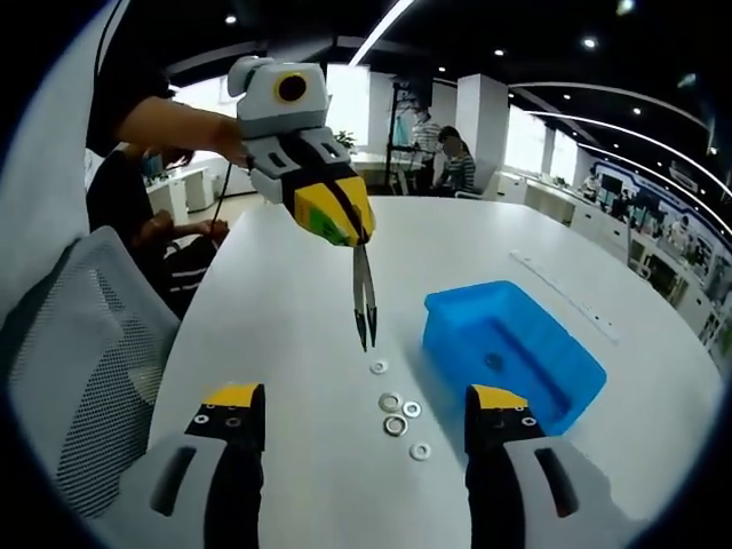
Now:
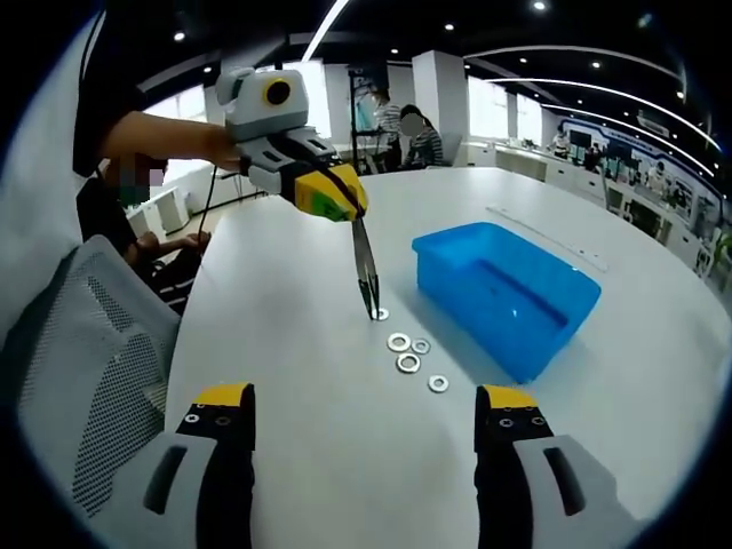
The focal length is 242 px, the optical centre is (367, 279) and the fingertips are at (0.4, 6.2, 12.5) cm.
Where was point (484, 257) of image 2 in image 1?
[496, 315]
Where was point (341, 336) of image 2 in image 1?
[335, 378]
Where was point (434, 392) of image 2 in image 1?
[414, 459]
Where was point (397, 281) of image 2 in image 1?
[402, 333]
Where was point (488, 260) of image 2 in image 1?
[500, 318]
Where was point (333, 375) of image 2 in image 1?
[319, 421]
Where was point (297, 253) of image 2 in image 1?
[306, 268]
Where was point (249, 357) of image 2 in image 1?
[246, 370]
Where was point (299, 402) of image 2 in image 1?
[281, 438]
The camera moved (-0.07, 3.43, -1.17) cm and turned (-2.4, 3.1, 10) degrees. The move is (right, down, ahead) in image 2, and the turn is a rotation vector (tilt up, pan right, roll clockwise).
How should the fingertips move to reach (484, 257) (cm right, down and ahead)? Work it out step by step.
In image 1: (496, 315)
Lens distortion: too large to triangulate
Depth ≈ 28.0 cm
Right of the camera ≈ 14.8 cm
Down from the camera ≈ -2.7 cm
From the fingertips = (right, down, depth) - fingertips = (14.8, -2.7, 28.0) - (0.4, 6.2, 12.5) = (14.4, -8.9, 15.5) cm
If I closed now, would that point be between the fingertips? no
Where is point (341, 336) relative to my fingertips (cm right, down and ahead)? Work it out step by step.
In image 1: (335, 378)
Lens distortion: too large to triangulate
Depth ≈ 20.6 cm
Right of the camera ≈ -2.3 cm
Down from the camera ≈ 5.0 cm
From the fingertips = (right, down, depth) - fingertips = (-2.3, 5.0, 20.6) - (0.4, 6.2, 12.5) = (-2.7, -1.2, 8.1) cm
If I closed now, would that point be between the fingertips? no
